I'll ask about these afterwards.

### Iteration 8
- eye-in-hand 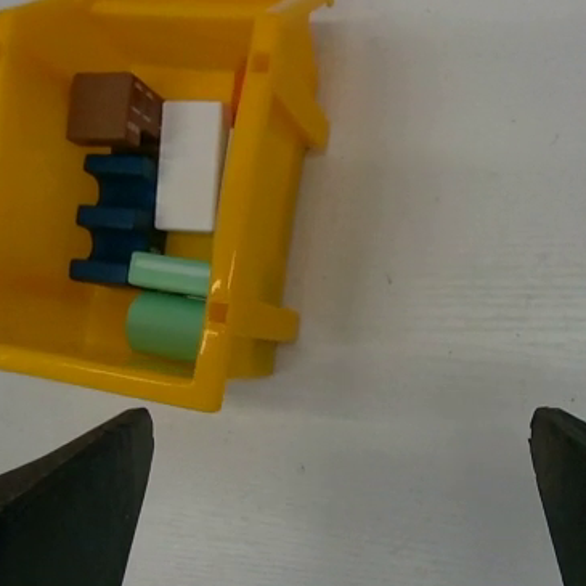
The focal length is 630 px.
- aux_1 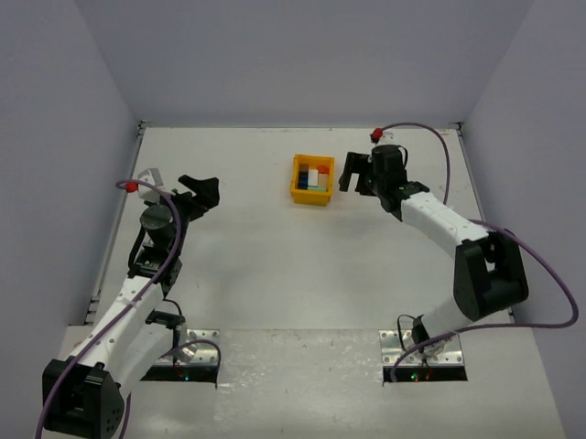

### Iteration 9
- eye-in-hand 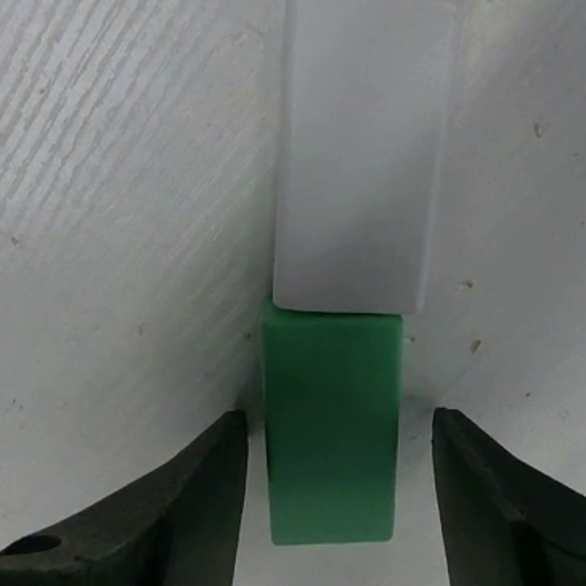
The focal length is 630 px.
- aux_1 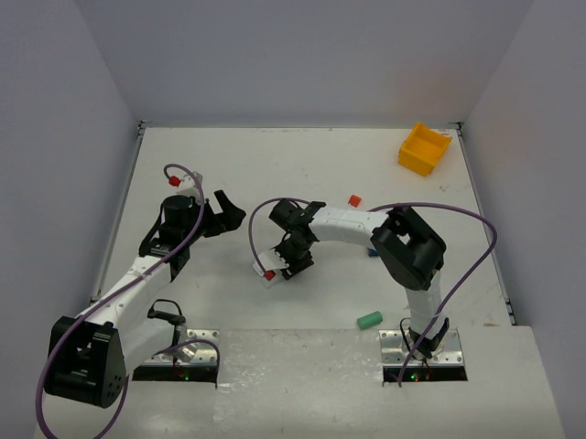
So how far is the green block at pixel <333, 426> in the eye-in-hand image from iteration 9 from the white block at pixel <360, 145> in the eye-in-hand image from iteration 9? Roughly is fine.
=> Measured in 3D, the distance from the green block at pixel <333, 426> in the eye-in-hand image from iteration 9 to the white block at pixel <360, 145> in the eye-in-hand image from iteration 9 is 6 centimetres.
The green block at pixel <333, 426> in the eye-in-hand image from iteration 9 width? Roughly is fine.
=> The physical width of the green block at pixel <333, 426> in the eye-in-hand image from iteration 9 comes out to 3 centimetres.
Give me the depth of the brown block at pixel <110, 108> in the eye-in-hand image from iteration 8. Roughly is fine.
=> Relative to the camera, the brown block at pixel <110, 108> in the eye-in-hand image from iteration 8 sits at a depth of 27 centimetres.
